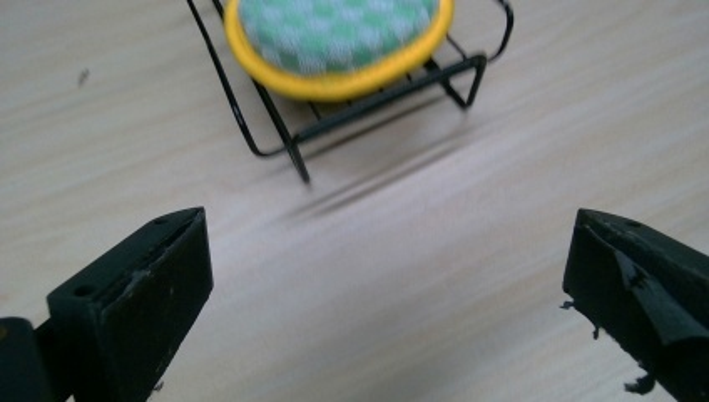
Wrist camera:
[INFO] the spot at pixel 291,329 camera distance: 0.173 meters
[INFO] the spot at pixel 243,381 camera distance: 0.164 meters
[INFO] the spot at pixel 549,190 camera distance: 0.197 meters
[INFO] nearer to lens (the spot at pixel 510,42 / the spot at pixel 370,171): the spot at pixel 370,171
